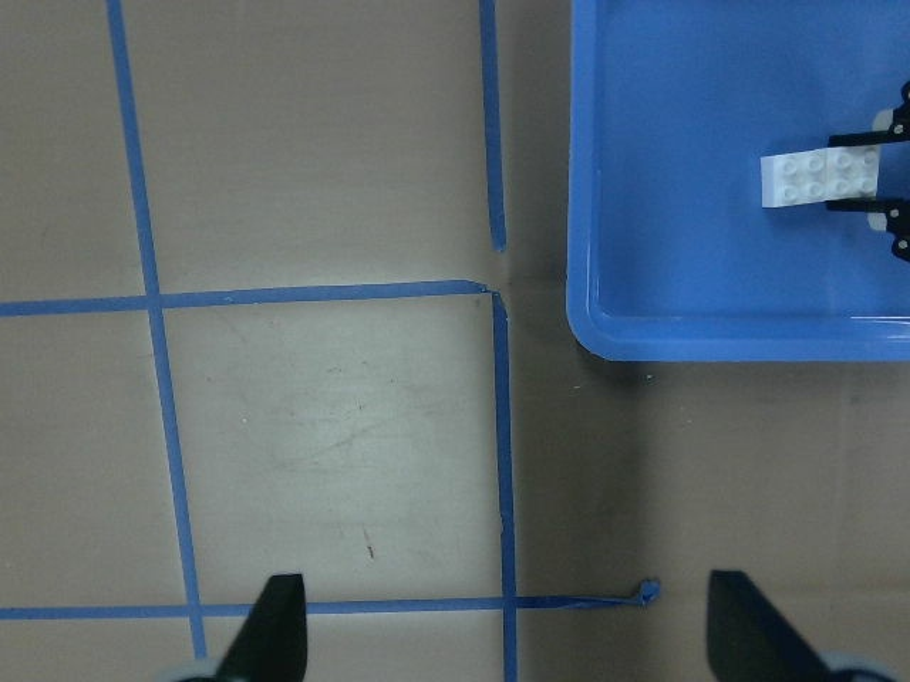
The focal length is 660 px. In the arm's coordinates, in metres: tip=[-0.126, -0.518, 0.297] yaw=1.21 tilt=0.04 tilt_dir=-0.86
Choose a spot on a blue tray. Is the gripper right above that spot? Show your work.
Blue tray: at (690, 88)
Where the gripper would land: (486, 362)
Offset right in the picture ≈ 0.134 m
Offset up in the picture ≈ 0.179 m
Picture right, in the arm's axes = (cos(yaw), sin(yaw)) = (cos(1.21), sin(1.21)) = (0.353, 0.936)
Picture up, in the arm's axes = (-sin(yaw), cos(yaw)) = (-0.936, 0.353)
Move = offset right * picture right + offset up * picture up = 0.134 * (0.353, 0.936) + 0.179 * (-0.936, 0.353) = (-0.120, 0.189) m
New position = tip + move = (-0.126, -0.518) + (-0.120, 0.189) = (-0.246, -0.329) m
Length of the move = sqrt((-0.120)^2 + 0.189^2) = 0.224 m
Lined up (within 0.02 m)? 0.224 >= 0.02, so no
